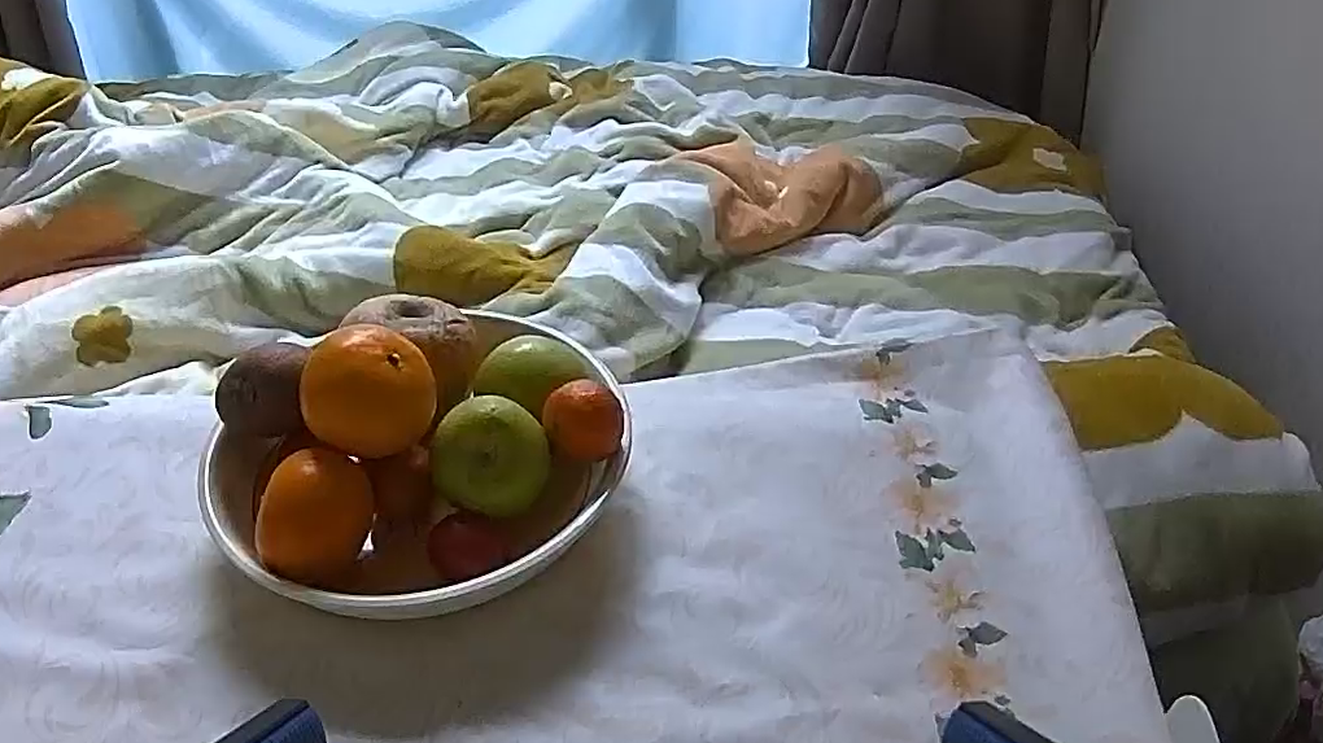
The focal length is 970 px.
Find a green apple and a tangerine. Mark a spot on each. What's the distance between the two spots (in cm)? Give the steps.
Green apple: pixel (487, 441), depth ≈ 39.1 cm
Tangerine: pixel (365, 394), depth ≈ 37.6 cm
Gap in the image plane ≈ 5.1 cm
Depth gap = 39.1 − 37.6 = 1.5 cm
Distance = √(gap in the image plane² + depth gap²) = √(5.1² + 1.5²) = 5.3 cm
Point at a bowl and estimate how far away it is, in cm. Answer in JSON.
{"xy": [573, 499], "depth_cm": 41.2}
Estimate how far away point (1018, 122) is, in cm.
117.2
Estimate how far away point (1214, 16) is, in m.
0.891
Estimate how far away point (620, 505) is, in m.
0.442
